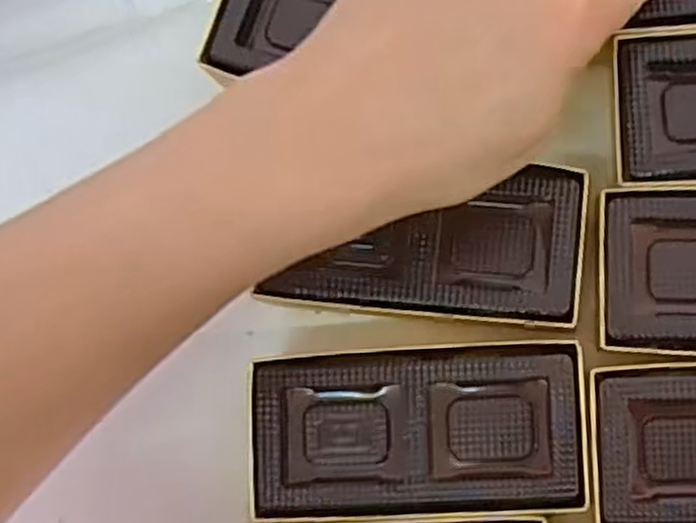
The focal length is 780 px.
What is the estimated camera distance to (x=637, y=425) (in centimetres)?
24.5

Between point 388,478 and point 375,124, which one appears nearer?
point 375,124

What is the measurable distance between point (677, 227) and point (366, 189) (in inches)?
4.40

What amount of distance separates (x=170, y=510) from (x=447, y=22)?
0.207 meters

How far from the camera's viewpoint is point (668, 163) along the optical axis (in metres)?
0.259

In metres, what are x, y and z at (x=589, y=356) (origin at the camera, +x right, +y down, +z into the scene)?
(0.081, 0.032, 0.248)

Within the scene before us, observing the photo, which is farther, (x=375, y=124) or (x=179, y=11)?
(x=179, y=11)

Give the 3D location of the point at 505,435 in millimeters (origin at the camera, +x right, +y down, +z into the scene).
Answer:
(54, 60, 260)

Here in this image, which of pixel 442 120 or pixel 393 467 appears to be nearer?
pixel 442 120

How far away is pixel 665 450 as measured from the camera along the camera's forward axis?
0.796ft

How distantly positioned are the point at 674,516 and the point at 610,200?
0.358 feet

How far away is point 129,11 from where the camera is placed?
13.77 inches

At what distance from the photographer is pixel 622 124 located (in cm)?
26.1

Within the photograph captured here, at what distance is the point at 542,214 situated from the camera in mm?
267

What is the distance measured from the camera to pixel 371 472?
269mm

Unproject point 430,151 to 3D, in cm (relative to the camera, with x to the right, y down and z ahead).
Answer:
(2.4, -3.0, 21.9)

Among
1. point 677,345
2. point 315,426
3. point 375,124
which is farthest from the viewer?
point 315,426

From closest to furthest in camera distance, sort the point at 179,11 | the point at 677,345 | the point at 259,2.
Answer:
1. the point at 677,345
2. the point at 259,2
3. the point at 179,11

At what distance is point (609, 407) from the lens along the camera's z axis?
0.246 metres

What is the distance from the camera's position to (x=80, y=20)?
0.357 m

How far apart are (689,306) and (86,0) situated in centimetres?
27.0

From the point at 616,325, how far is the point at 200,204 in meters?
0.136

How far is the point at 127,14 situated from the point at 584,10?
206 mm
